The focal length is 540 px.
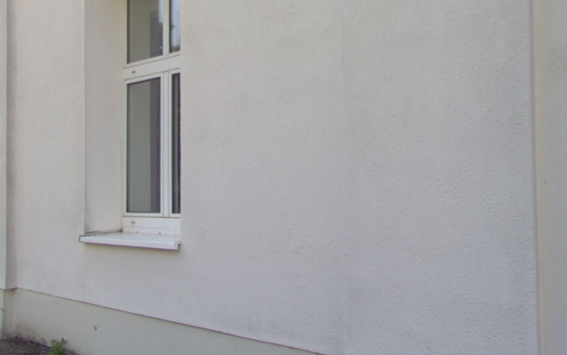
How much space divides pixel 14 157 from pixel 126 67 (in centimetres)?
145

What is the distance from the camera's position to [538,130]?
7.70ft

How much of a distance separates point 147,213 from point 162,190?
0.68 metres

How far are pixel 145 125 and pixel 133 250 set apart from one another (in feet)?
3.82

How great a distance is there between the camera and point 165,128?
4.28 m

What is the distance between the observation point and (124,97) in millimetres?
4622

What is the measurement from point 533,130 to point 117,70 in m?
3.41

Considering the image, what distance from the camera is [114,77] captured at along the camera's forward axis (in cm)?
457

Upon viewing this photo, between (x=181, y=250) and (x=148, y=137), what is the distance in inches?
51.5

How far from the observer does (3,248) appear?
15.8 ft

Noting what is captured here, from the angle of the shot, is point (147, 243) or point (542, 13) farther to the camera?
point (147, 243)

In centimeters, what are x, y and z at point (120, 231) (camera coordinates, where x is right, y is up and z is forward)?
(-142, -46, 458)

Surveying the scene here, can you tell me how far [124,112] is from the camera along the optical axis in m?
4.63

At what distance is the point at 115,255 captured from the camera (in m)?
4.51

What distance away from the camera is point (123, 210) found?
15.1ft

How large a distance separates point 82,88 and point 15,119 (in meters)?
1.10

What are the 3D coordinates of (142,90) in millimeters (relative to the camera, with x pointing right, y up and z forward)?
(-1203, 715, 4488)

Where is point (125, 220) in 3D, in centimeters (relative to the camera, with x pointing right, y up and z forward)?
(-137, -36, 457)

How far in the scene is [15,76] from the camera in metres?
4.95
